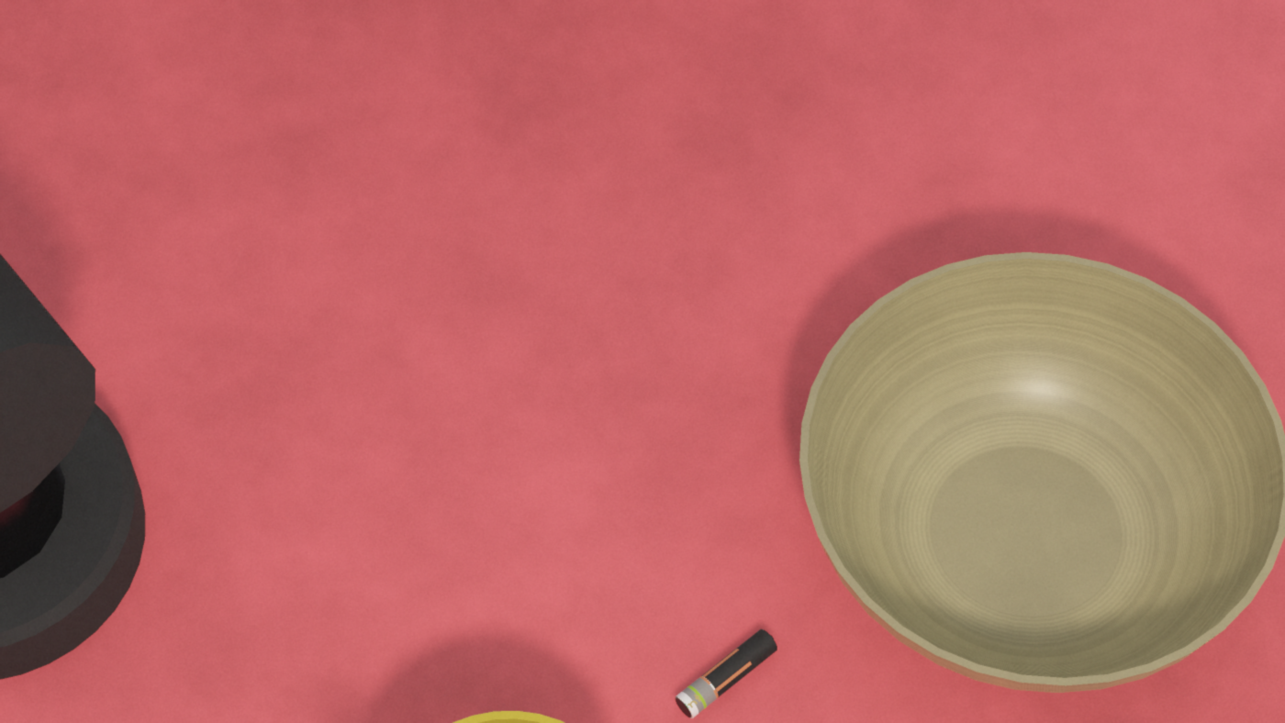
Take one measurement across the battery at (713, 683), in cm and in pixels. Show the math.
True size ~ 4.6 cm
Edges: (680, 710), (772, 636)
Size in pixels = sqrt((772 - 680)**2 + (710 - 636)**2) = 118 px
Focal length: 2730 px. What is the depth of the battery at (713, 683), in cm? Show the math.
Distance from the camera = focal length * true size / size in pixels = 2730 * 4.6 / 118 = 106.4 cm
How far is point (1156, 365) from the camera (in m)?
1.08
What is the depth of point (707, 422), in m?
1.11
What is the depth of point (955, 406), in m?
1.10
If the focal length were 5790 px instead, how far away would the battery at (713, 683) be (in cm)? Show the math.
Distance from the camera = focal length * true size / size in pixels = 5790 * 4.6 / 118 = 225.7 cm
